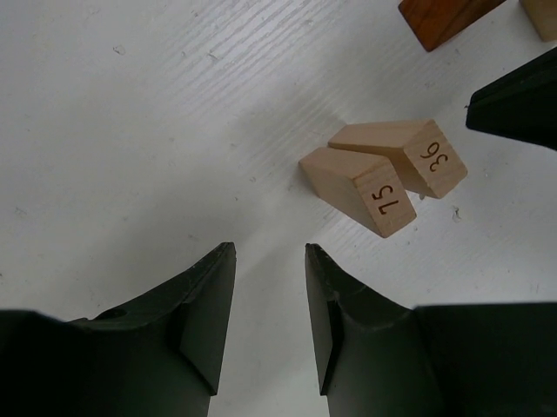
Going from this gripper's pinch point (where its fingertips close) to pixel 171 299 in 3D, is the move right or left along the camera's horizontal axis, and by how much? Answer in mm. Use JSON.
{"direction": "left", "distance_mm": 22}

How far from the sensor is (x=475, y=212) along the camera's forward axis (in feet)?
0.676

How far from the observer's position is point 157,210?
0.170 metres

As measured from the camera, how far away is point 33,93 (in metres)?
0.149

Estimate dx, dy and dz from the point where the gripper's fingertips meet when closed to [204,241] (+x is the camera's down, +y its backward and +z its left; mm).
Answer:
(-1, -29, 34)

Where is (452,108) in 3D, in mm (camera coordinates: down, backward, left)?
(-59, -188, -96)

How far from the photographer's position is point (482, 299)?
0.222 meters

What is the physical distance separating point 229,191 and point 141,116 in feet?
0.178

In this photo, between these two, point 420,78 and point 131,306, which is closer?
point 131,306

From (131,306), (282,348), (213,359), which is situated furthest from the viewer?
(282,348)

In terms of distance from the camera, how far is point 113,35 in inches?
5.89

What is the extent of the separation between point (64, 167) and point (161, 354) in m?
0.131

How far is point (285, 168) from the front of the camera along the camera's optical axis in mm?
178

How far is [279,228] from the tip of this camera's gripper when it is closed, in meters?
0.036

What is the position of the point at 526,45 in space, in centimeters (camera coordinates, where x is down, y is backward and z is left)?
(-9.4, -18.8, -13.7)

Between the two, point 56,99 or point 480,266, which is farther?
point 480,266

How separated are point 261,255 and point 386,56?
0.407ft

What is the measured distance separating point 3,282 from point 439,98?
0.797ft

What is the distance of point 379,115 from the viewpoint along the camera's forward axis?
181 millimetres

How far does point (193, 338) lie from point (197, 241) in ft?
0.315

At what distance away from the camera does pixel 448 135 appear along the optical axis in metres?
0.191

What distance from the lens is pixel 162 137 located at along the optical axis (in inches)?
6.42

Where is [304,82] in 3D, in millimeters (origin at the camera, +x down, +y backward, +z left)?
(-65, -170, -12)

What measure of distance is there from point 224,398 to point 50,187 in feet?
0.489

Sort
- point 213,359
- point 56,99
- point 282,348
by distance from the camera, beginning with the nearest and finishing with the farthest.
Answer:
1. point 213,359
2. point 56,99
3. point 282,348

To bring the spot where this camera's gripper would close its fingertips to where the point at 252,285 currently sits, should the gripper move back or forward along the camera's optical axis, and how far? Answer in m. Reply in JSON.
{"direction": "forward", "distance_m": 0.040}
